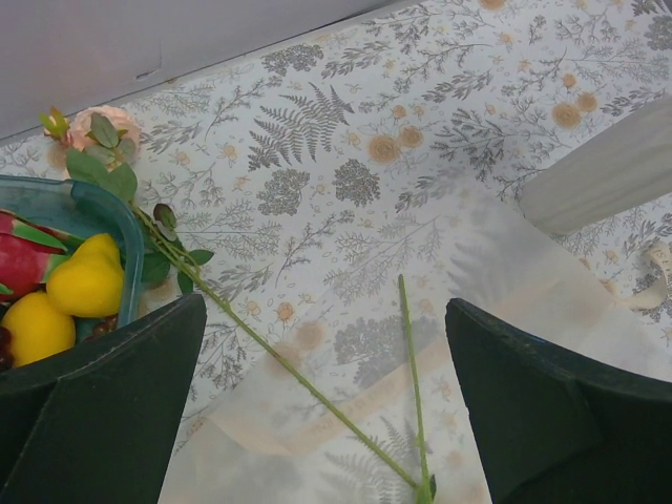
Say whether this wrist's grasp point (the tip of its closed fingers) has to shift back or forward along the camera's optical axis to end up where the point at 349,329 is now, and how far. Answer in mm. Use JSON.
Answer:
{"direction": "forward", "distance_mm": 327}

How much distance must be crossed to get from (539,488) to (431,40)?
0.60 meters

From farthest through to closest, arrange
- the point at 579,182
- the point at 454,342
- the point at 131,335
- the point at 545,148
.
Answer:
the point at 545,148 → the point at 579,182 → the point at 454,342 → the point at 131,335

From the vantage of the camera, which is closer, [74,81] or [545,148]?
[74,81]

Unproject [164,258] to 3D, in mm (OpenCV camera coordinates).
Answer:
(-183, 3, 460)

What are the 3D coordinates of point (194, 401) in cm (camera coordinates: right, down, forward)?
(-14.5, 15.9, 44.7)

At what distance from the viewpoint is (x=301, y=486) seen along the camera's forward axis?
1.437ft

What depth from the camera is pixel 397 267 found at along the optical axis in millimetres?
495

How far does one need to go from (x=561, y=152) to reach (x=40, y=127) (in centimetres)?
66.2

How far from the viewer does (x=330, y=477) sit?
1.451 feet

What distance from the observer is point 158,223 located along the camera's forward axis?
1.507ft

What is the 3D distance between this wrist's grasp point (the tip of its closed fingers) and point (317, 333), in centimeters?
33.1

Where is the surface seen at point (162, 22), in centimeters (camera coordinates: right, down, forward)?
(-18.4, -26.0, 45.4)

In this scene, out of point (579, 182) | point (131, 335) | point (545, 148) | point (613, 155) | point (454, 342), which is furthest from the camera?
point (545, 148)

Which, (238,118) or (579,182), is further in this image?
(238,118)

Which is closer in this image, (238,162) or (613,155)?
(613,155)

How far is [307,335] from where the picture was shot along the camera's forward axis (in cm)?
47.1

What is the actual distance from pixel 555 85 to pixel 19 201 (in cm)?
67.1

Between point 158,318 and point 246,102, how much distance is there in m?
0.46

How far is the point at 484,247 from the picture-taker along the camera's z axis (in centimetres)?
50.9

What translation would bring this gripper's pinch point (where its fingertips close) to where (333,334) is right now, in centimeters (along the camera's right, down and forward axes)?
(0.8, 7.2, 32.4)

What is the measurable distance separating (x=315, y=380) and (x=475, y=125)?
38.4 cm

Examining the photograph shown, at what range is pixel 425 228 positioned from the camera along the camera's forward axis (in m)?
0.51

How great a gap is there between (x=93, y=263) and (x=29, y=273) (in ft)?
0.21

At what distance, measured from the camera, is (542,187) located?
48.1 centimetres

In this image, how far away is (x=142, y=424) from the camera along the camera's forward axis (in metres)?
0.10

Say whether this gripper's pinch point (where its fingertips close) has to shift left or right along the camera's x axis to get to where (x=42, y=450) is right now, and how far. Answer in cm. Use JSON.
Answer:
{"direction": "left", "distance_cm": 4.5}
